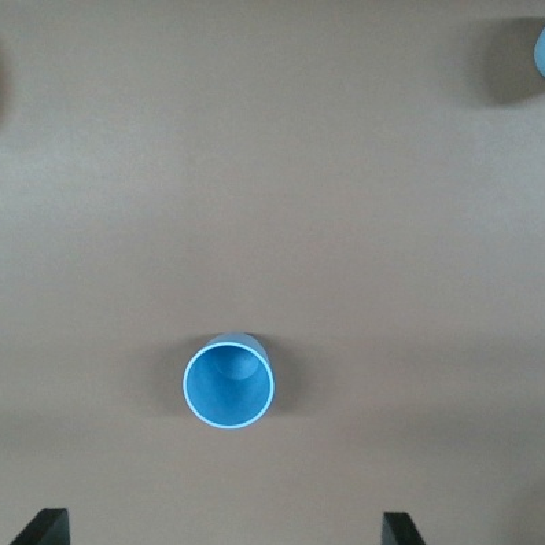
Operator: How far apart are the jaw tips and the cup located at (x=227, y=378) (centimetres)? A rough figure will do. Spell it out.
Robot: thirty-nine centimetres
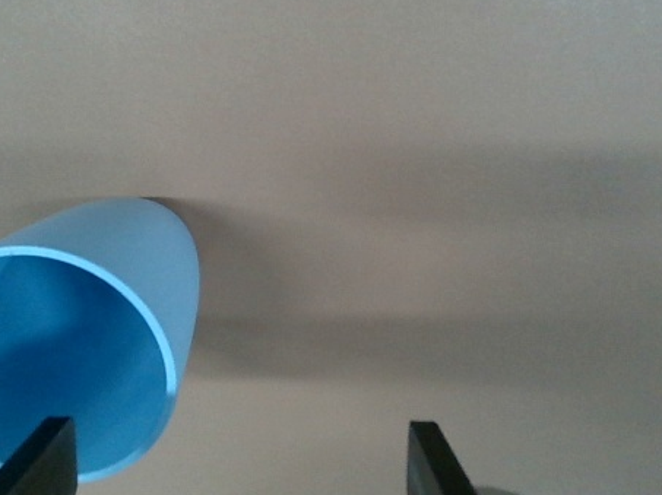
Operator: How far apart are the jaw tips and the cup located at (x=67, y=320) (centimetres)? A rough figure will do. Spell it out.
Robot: eleven centimetres
